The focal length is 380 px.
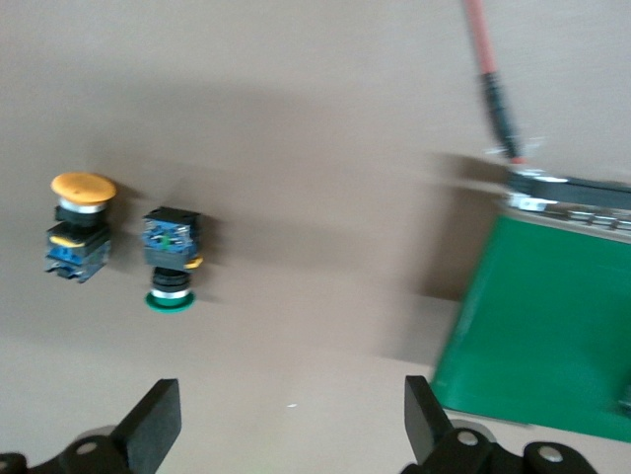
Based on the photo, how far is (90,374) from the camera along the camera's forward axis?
1.243ft

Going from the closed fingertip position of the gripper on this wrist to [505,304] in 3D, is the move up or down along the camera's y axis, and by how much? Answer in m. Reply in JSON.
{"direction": "up", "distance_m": 0.022}

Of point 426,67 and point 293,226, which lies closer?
point 426,67

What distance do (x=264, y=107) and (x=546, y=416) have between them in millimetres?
297

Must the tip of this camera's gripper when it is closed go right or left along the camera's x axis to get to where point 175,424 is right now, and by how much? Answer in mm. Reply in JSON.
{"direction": "left", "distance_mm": 45}

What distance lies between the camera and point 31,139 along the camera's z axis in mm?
283

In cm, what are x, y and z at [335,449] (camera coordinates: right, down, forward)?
(1.8, 22.2, 40.4)

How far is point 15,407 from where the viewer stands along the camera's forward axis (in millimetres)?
404

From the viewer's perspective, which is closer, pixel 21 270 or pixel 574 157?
pixel 574 157

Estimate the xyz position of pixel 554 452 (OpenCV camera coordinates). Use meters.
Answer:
(0.059, 0.053, 0.094)

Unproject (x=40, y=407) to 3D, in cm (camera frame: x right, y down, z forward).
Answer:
(-29.4, 17.6, 40.2)

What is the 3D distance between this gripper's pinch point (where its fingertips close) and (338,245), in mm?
154

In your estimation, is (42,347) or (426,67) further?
(42,347)

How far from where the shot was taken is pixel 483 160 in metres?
0.270

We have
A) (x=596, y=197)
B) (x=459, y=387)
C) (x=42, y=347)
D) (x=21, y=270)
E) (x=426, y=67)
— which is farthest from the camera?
(x=42, y=347)

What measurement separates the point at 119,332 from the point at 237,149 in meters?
0.212

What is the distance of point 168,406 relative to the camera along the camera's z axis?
0.455 ft

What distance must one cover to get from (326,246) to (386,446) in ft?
0.788

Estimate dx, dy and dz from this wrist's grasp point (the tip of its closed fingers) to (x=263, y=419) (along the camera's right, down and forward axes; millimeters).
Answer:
(-46, 120, 227)

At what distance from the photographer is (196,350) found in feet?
1.175

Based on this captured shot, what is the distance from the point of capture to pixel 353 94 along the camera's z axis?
10.11 inches

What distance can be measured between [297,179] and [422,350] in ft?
0.623

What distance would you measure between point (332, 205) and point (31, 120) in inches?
9.05

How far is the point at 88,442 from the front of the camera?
0.341 feet

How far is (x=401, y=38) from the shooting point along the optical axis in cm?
24.1

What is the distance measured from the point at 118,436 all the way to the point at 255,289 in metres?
0.214

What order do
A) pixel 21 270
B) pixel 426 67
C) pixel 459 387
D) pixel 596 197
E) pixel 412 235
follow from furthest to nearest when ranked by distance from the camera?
pixel 21 270
pixel 412 235
pixel 459 387
pixel 426 67
pixel 596 197
